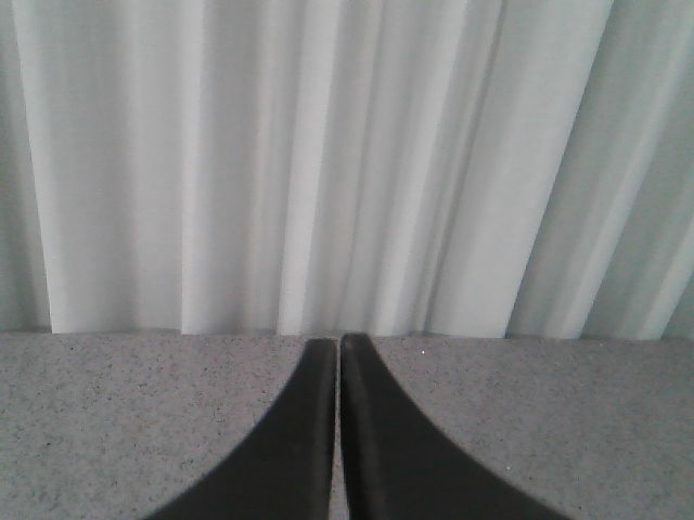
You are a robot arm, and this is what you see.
range to the surface at x=303, y=296: 66.7 centimeters
range to the surface at x=181, y=147: 58.3 centimeters
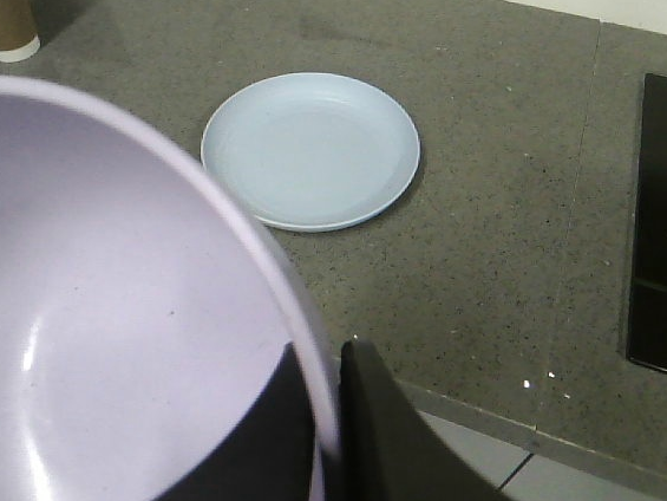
range to the surface at x=488, y=168: 61.4 centimeters
range to the surface at x=71, y=79: 69.1 centimeters
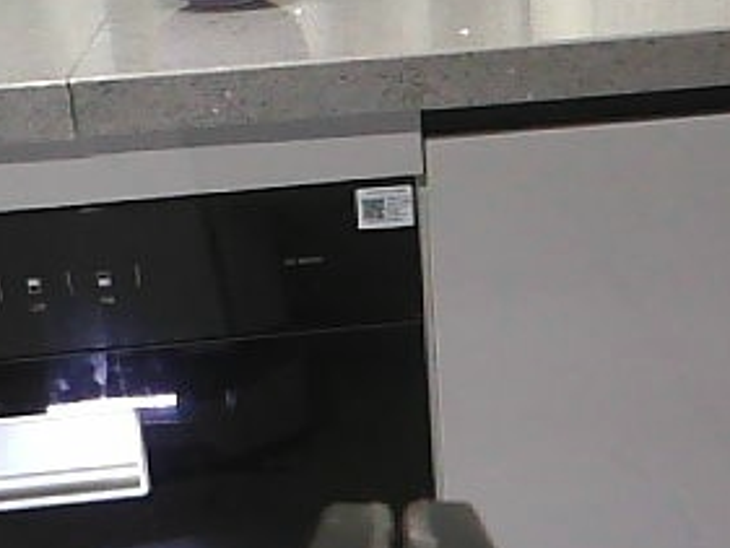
range to the surface at x=671, y=107: 88.2 centimeters
range to the surface at x=37, y=172: 87.0 centimeters
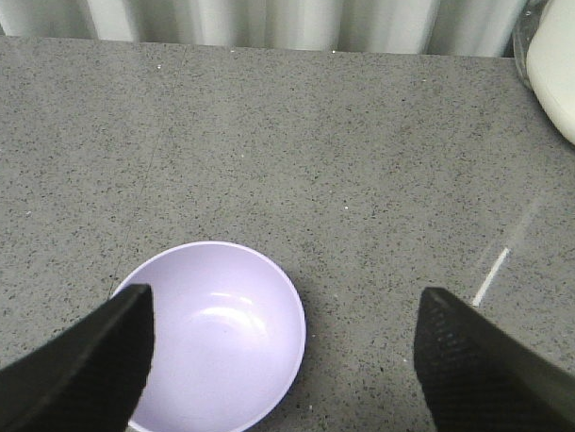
range to the surface at x=464, y=224: 43.7 centimeters
range to the surface at x=188, y=423: 29.7 centimeters
